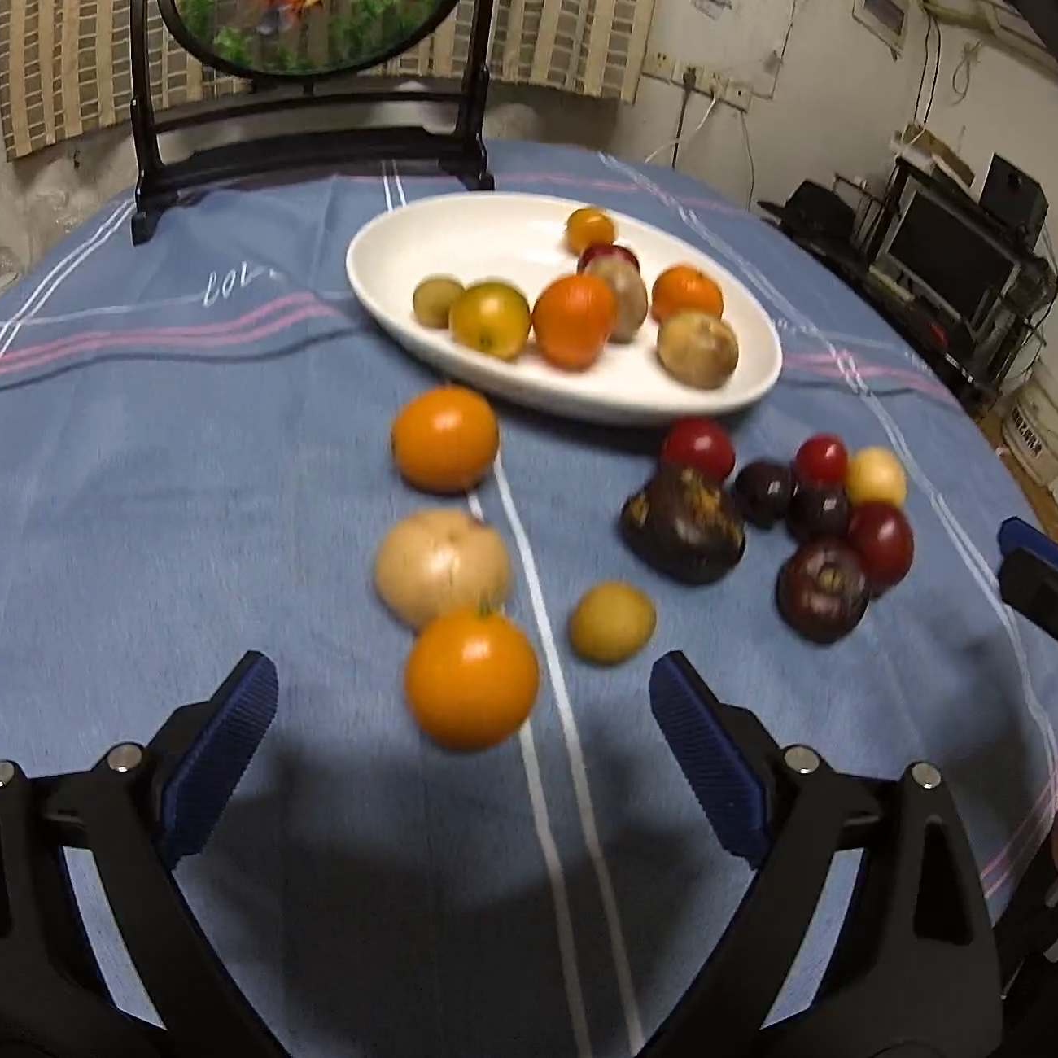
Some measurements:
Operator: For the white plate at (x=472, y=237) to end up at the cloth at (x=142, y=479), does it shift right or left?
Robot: left
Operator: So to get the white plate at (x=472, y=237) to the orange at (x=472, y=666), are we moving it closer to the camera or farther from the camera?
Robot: closer
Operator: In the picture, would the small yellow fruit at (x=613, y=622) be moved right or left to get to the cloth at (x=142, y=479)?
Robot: left
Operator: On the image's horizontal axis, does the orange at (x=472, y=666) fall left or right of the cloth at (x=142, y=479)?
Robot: right
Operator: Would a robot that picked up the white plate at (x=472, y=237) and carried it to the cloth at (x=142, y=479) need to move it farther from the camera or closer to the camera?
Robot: closer
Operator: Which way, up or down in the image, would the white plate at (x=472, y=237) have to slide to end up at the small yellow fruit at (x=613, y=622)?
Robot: down
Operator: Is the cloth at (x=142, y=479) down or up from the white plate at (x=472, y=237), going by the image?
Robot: down
